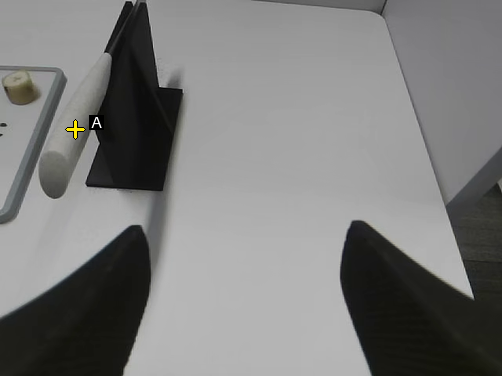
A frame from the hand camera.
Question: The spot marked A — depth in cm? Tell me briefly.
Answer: I'd estimate 25.3 centimetres.

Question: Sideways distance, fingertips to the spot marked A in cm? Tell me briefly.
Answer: It comes to 11.0 centimetres left.

